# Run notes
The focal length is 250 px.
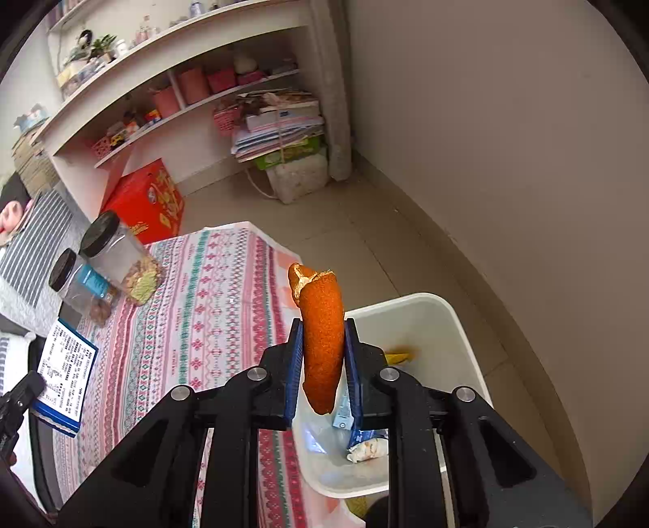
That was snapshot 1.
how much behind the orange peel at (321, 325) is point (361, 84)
~564 millimeters

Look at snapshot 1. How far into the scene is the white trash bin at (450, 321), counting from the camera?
~286 millimeters

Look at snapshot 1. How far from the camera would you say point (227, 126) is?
~850 millimeters

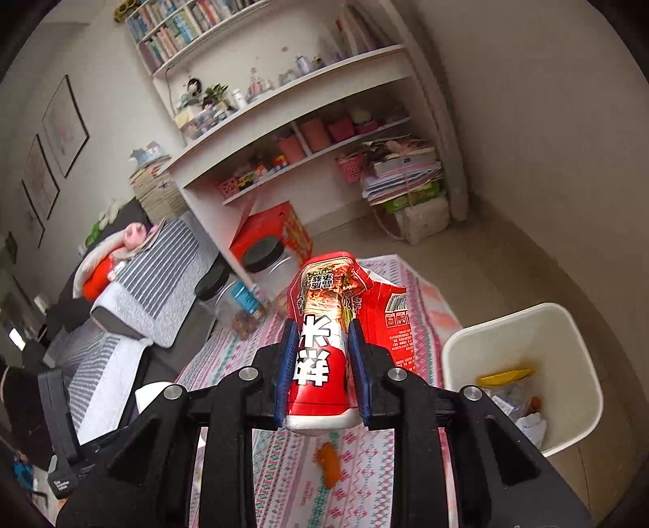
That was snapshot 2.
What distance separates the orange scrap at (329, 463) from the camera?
~247 millimeters

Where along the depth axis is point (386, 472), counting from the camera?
~223 millimeters

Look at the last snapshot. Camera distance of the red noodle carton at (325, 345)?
~102 millimeters

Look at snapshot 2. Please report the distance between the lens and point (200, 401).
~67 millimeters

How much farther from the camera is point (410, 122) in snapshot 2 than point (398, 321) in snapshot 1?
592 millimeters

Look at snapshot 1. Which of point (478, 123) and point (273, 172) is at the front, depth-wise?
point (478, 123)

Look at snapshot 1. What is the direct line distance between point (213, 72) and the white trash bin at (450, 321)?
~1105 millimeters

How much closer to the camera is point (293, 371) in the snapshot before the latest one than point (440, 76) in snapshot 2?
558 millimeters

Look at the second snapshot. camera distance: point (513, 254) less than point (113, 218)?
yes

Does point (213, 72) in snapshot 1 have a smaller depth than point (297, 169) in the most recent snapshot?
yes

